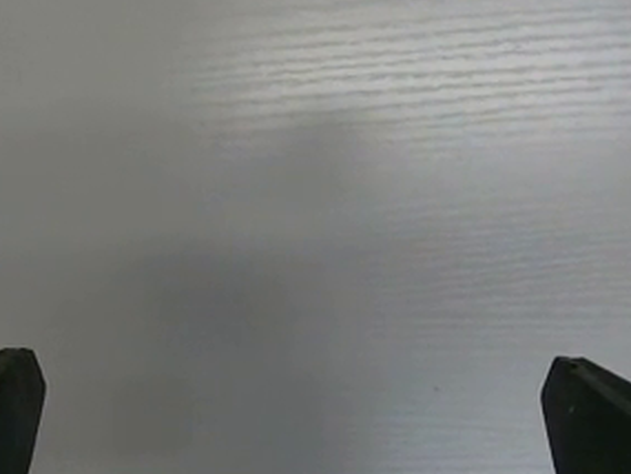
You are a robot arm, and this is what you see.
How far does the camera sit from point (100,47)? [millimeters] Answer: about 294 millimeters
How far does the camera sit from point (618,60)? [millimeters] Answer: about 294 millimeters
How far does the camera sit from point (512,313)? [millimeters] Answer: about 305 millimeters
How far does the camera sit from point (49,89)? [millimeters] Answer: about 296 millimeters
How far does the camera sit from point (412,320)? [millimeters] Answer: about 306 millimeters
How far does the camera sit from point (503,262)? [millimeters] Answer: about 303 millimeters
